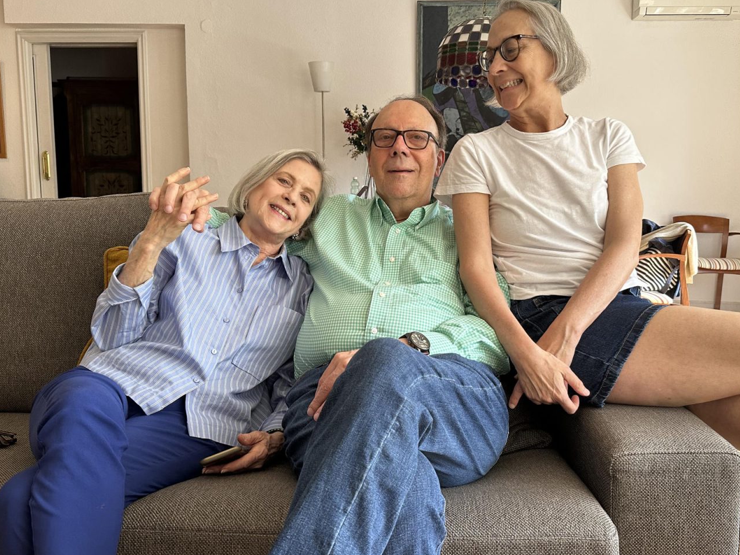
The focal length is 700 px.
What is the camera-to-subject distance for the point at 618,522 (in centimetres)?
121

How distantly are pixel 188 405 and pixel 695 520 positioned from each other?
1.00 m

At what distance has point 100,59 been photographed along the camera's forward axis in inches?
273

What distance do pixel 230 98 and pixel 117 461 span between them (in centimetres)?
462

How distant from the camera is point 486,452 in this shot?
1.29 meters

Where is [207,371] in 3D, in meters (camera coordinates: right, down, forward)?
(-0.35, 0.20, 1.51)

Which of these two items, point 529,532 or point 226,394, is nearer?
point 529,532

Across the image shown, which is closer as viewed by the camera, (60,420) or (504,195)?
(60,420)

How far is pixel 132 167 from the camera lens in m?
6.65

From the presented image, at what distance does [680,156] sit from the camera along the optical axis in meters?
5.35

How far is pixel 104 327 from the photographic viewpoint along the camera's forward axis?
1.55 m

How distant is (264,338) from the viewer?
5.28 feet

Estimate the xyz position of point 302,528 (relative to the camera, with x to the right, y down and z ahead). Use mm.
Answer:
(-94, 347, 971)

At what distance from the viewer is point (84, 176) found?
6679 mm

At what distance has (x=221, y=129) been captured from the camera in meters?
5.50

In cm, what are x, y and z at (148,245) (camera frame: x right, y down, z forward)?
(-46, -7, 146)

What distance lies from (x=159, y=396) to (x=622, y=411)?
938 millimetres

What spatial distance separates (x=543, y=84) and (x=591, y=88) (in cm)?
401

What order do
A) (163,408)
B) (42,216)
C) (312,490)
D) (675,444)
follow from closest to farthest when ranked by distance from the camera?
(312,490)
(675,444)
(163,408)
(42,216)

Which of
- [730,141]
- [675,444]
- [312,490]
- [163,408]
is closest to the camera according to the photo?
[312,490]

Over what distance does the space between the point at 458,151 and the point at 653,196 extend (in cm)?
424

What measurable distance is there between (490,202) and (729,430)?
0.71m

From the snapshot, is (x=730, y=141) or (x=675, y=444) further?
(x=730, y=141)
